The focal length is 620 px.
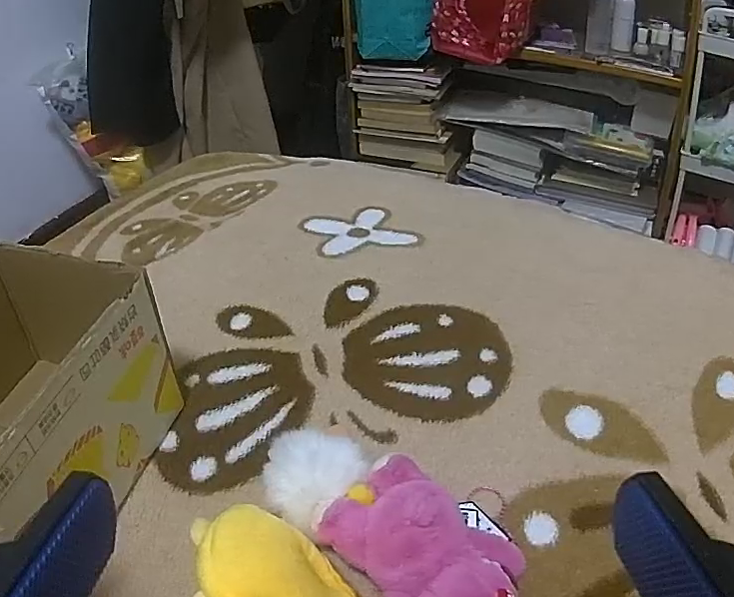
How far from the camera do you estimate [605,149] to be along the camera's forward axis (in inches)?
44.31

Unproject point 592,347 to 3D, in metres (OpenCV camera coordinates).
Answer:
(0.165, 0.036, 0.429)

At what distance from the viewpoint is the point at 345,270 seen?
51.2 centimetres

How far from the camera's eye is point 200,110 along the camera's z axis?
1255 millimetres

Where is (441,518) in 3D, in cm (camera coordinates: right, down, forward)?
(3.5, 10.3, 27.5)

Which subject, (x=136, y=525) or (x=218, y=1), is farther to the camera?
(x=218, y=1)

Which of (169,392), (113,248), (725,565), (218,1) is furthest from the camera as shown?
(218,1)

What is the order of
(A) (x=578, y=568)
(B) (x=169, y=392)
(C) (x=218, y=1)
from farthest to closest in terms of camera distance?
(C) (x=218, y=1)
(B) (x=169, y=392)
(A) (x=578, y=568)

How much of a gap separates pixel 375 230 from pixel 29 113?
3.455 feet

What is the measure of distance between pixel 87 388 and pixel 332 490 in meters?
0.137

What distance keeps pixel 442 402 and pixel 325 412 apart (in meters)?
0.077

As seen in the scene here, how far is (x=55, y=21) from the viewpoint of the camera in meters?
1.158

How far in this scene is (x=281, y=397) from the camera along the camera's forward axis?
1.330 feet

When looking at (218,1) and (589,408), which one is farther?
(218,1)

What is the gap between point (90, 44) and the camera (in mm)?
1105

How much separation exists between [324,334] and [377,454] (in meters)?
0.113

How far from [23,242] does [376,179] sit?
1.042 meters

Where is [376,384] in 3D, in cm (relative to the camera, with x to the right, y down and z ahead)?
(0.7, 5.8, 41.2)

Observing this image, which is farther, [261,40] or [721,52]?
[261,40]

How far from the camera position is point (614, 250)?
0.538m

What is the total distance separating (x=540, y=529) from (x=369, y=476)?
0.338 feet

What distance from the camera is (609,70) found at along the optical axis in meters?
1.020

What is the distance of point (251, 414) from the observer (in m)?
0.395
